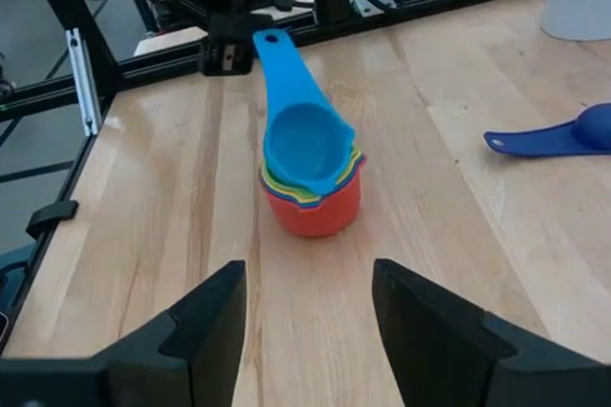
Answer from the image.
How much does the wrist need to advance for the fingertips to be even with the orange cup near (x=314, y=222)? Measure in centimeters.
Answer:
20.0 centimeters
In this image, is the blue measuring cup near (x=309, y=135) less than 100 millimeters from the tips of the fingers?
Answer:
Nope
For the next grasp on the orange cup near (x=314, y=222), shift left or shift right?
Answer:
Right
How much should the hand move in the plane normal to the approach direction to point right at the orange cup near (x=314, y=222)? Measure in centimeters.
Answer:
Right 2.6 centimeters, down 6.9 centimeters
